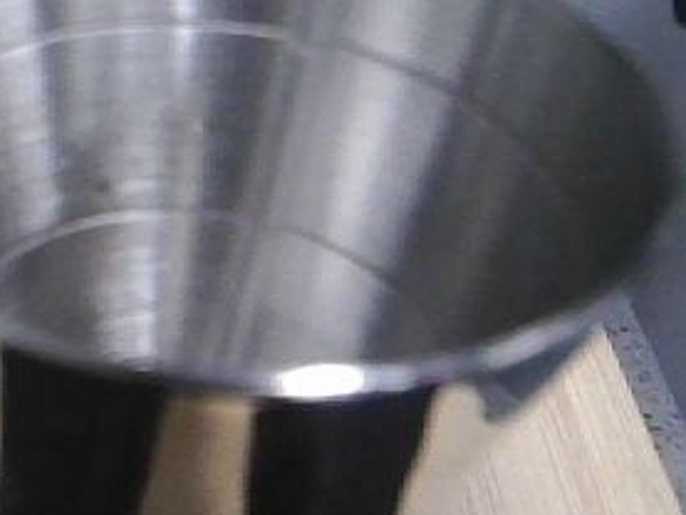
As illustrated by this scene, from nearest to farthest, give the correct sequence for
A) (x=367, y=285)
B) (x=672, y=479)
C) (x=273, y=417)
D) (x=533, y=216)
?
(x=273, y=417) < (x=533, y=216) < (x=367, y=285) < (x=672, y=479)

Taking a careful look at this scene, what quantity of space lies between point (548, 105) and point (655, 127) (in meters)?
0.01

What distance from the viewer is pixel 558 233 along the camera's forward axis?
0.341 feet

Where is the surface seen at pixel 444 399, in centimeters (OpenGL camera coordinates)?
(0.5, -0.7, -6.6)

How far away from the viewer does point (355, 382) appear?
0.204 feet

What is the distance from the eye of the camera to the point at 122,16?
11.5cm

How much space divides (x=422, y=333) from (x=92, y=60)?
0.138 feet

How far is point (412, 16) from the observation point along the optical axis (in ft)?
0.37

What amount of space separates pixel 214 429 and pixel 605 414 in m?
0.23

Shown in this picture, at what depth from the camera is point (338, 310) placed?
131 mm

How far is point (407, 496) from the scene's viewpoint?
0.244 feet

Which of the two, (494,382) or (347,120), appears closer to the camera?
(494,382)

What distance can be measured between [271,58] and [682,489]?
20.1 cm

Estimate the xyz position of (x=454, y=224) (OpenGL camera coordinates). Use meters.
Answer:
(0.010, 0.003, -0.117)

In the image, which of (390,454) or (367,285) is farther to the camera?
(367,285)

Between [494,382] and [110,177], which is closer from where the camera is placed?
[494,382]

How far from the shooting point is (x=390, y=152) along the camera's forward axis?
11.9 cm

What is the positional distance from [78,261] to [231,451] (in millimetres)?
69

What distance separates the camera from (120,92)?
0.391 ft

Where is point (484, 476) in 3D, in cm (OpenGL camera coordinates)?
(2.8, -4.4, -25.6)

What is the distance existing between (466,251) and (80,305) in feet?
0.14

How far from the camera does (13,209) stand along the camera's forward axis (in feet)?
0.39

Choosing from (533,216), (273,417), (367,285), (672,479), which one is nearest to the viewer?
(273,417)
